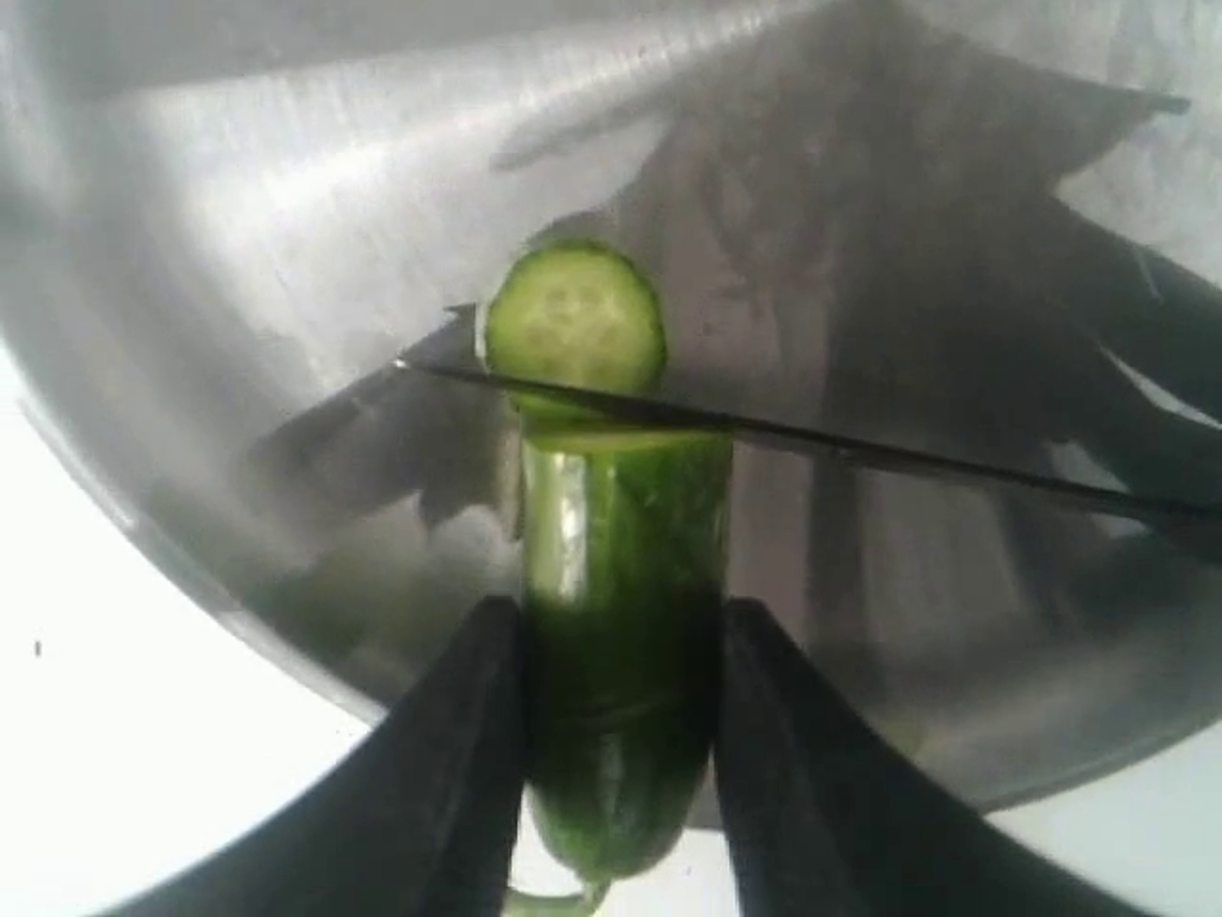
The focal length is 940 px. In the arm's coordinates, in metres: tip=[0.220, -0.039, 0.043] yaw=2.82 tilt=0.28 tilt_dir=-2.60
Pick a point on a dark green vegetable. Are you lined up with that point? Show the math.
Dark green vegetable: at (621, 652)
Going straight down, the gripper lands at: (620, 666)
Offset right in the picture ≈ -0.004 m
Offset up in the picture ≈ 0.009 m
Picture right, in the arm's axes = (cos(yaw), sin(yaw)) = (cos(2.82), sin(2.82)) = (-0.949, 0.316)
Picture up, in the arm's axes = (-sin(yaw), cos(yaw)) = (-0.316, -0.949)
Move = offset right · picture right + offset up · picture up = -0.004 · (-0.949, 0.316) + 0.009 · (-0.316, -0.949) = (0.001, -0.010) m
Goal = tip + move = (0.220, -0.039) + (0.001, -0.010) = (0.221, -0.049) m
Length of the move = √(0.001² + (-0.010)²) = 0.010 m
Lined up (within 0.02 m)? 0.010 < 0.02, so yes
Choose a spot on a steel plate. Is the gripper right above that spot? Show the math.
Steel plate: at (231, 213)
Going straight down, the gripper lands at: (620, 666)
Offset right in the picture ≈ -0.049 m
Offset up in the picture ≈ 0.058 m
Picture right, in the arm's axes = (cos(yaw), sin(yaw)) = (cos(2.82), sin(2.82)) = (-0.949, 0.316)
Picture up, in the arm's axes = (-sin(yaw), cos(yaw)) = (-0.316, -0.949)
Move = offset right · picture right + offset up · picture up = -0.049 · (-0.949, 0.316) + 0.058 · (-0.316, -0.949) = (0.028, -0.071) m
Goal = tip + move = (0.220, -0.039) + (0.028, -0.071) = (0.248, -0.110) m
Length of the move = √(0.028² + (-0.071)²) = 0.076 m
Lined up (within 0.02 m)? 0.076 ≥ 0.02, so no
